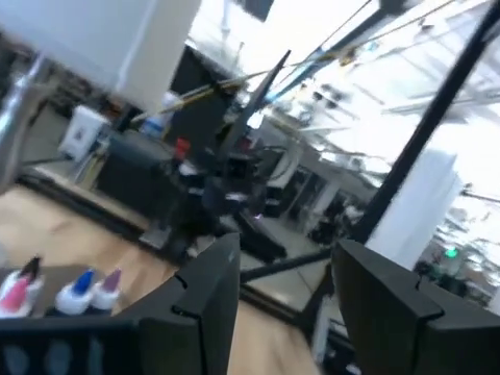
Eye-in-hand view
Distance from the fingertips to the bottles seen at (x=76, y=301): 33.9 centimetres.
